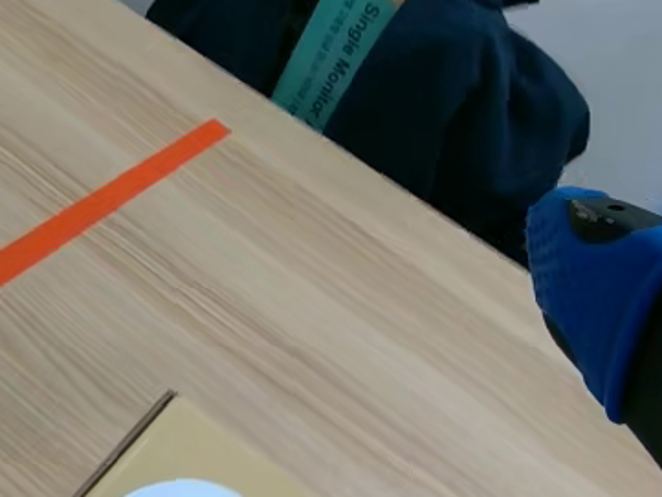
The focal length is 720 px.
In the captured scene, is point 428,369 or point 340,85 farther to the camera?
point 340,85

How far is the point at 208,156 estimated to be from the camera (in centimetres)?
52.1

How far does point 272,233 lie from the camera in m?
0.492

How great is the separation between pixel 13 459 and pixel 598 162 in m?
1.546

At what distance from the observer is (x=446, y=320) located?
19.62 inches

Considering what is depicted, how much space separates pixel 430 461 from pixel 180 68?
364mm

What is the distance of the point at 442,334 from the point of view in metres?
0.487

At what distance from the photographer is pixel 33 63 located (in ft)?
1.706

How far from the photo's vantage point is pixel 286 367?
1.383 ft

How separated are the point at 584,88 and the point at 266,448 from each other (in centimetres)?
126.7

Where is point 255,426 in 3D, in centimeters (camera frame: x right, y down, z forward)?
(-4.0, 9.5, 38.9)

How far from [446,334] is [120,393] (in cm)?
22.0

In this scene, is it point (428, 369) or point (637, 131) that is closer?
point (428, 369)

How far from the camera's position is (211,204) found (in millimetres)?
490

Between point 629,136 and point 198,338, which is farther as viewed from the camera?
point 629,136

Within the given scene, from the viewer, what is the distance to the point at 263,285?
1.499 feet

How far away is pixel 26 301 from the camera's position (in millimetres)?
386

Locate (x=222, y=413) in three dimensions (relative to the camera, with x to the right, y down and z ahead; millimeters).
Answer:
(-58, 87, 387)

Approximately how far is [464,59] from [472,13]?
4.2cm

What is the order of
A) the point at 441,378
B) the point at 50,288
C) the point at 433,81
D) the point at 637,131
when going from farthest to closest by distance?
1. the point at 637,131
2. the point at 433,81
3. the point at 441,378
4. the point at 50,288

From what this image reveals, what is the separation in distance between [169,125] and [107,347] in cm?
20.4

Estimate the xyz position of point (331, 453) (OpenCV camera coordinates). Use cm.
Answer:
(0.0, 11.0, 39.6)

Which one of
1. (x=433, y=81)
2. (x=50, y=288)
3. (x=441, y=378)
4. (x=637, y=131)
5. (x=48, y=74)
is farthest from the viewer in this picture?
(x=637, y=131)
